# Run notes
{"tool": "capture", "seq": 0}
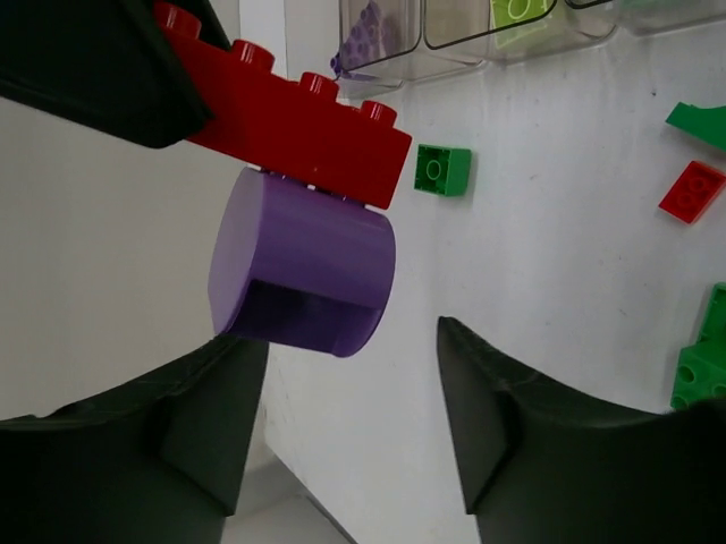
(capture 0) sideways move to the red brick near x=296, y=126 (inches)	0.4 to the left
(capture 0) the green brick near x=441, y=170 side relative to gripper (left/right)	right
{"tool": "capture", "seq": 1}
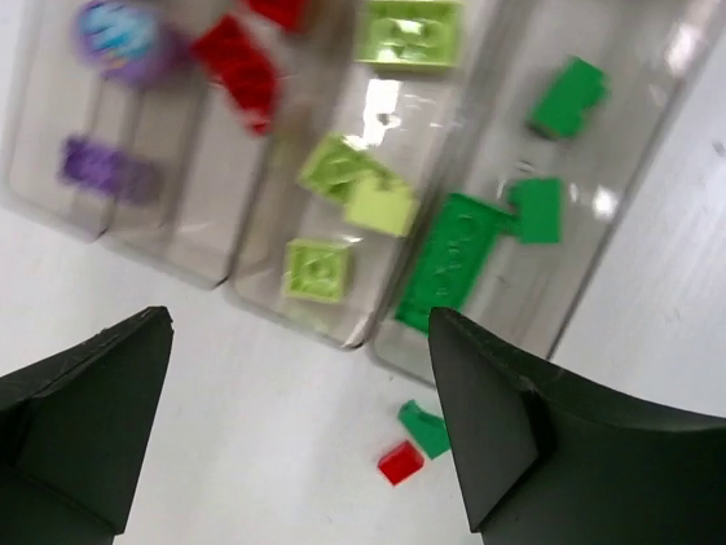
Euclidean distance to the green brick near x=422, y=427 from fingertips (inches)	7.2
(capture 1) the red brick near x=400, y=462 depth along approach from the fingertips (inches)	0.7
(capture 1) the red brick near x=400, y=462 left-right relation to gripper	right
